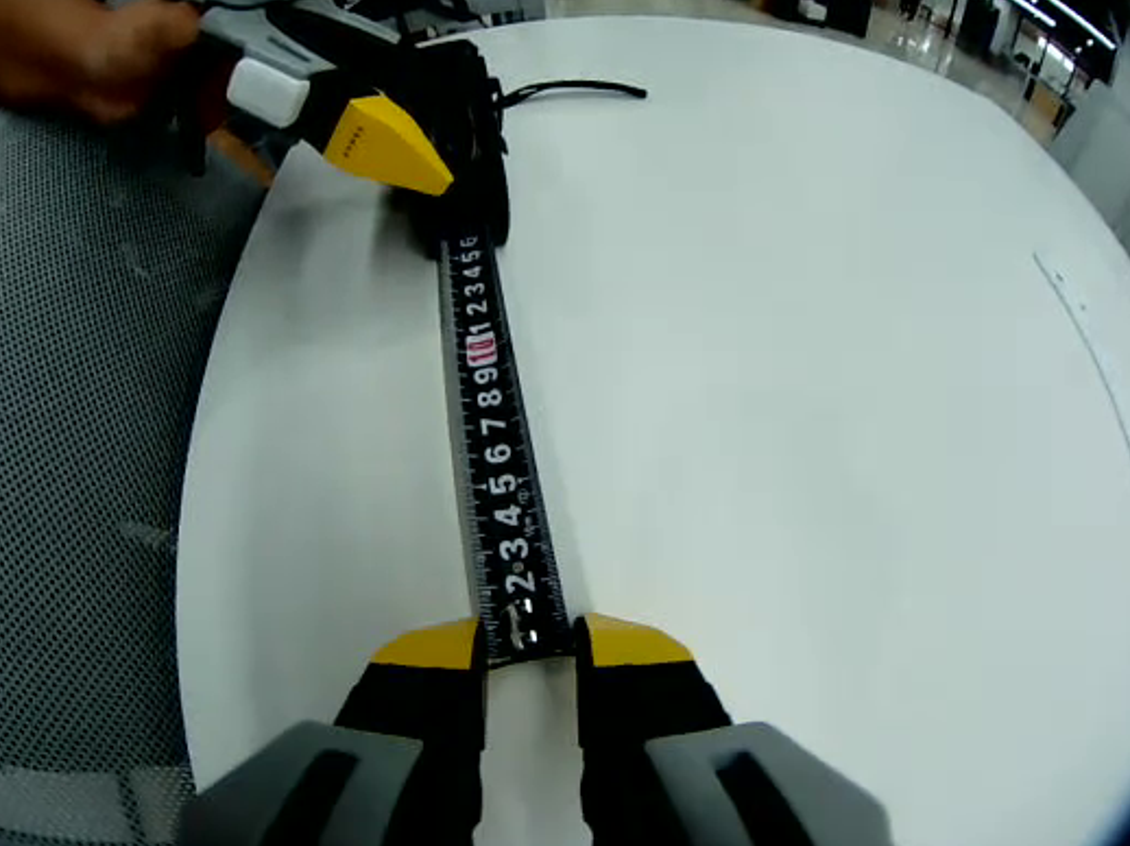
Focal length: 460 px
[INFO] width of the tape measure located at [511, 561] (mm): 23
